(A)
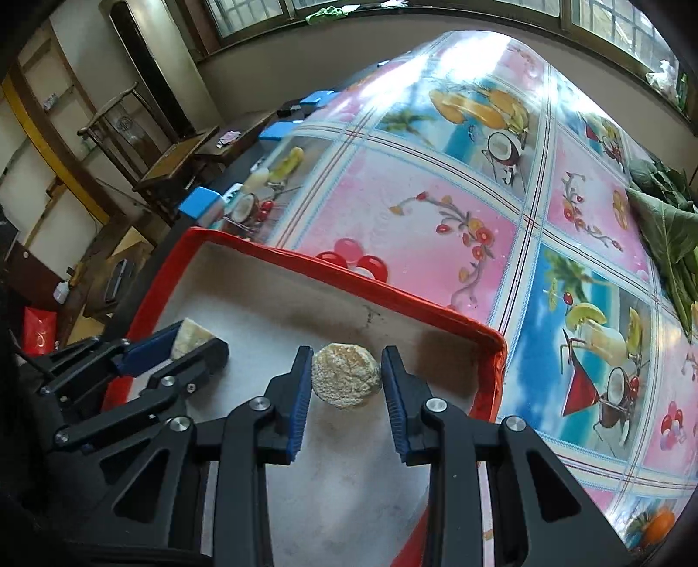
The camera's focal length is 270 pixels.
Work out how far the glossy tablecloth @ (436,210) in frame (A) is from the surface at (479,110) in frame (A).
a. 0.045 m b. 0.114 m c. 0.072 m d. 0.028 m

b

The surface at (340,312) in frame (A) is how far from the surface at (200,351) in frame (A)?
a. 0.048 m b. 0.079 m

b

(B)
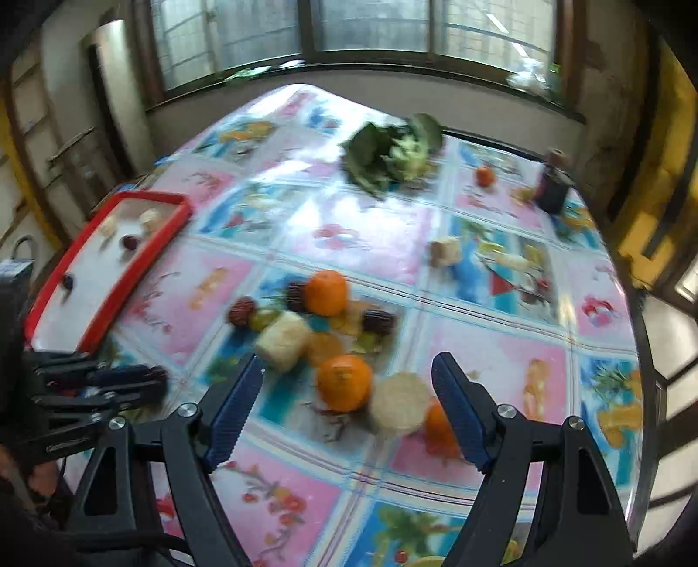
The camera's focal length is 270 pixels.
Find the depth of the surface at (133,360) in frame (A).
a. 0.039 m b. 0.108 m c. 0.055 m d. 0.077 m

b

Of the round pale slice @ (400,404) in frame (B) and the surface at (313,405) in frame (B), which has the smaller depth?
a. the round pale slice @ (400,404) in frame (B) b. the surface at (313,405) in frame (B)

a

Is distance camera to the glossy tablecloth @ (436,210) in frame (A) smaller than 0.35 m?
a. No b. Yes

b

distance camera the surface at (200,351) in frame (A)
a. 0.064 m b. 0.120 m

b

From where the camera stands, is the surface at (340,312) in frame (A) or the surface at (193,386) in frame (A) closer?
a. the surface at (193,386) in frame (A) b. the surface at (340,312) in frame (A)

a

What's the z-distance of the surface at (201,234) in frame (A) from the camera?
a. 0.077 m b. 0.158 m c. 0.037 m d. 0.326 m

b

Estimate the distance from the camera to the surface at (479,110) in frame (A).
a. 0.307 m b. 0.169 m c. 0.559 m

b

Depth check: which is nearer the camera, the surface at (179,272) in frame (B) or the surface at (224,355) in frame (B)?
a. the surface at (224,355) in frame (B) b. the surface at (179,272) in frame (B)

a

